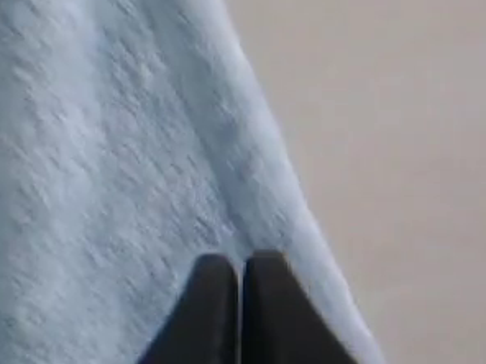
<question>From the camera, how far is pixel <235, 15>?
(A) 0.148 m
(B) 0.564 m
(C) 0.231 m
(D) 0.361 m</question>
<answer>C</answer>
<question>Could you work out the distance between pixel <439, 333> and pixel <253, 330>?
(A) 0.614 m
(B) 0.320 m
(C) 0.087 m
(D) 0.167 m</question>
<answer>D</answer>
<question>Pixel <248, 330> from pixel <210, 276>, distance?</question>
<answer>0.010 m</answer>
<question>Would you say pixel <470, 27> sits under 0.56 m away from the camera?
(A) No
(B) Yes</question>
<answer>B</answer>
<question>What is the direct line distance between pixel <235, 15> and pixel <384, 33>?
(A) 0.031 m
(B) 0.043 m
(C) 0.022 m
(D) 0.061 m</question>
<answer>B</answer>
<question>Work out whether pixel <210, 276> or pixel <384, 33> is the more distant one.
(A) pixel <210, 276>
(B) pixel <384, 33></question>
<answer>B</answer>
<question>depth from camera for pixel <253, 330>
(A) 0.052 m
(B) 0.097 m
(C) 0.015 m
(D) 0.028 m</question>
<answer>B</answer>
